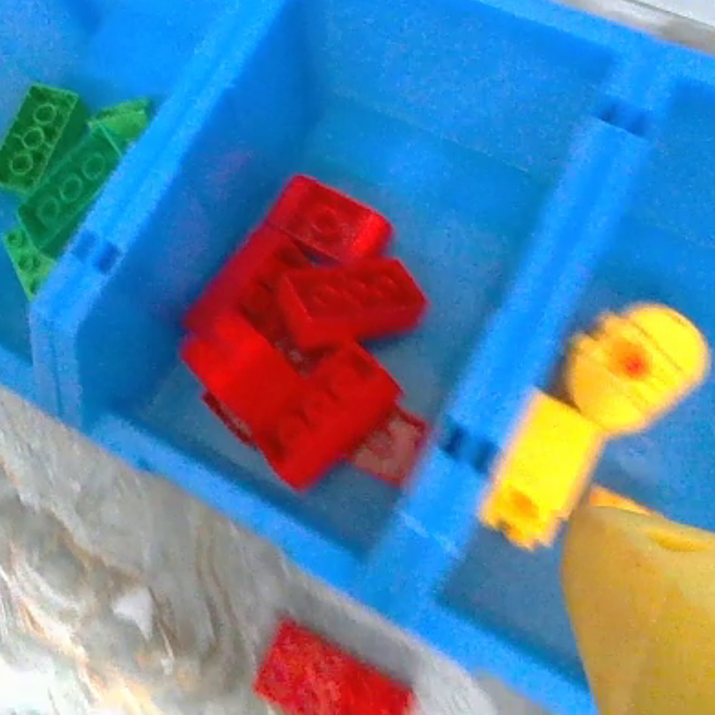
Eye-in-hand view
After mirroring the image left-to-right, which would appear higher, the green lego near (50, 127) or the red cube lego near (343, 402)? the green lego
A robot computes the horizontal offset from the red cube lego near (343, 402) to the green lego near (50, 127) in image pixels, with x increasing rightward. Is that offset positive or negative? negative
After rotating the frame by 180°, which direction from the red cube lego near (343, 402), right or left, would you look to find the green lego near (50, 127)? right
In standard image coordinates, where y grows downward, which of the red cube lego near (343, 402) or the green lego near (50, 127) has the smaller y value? the green lego
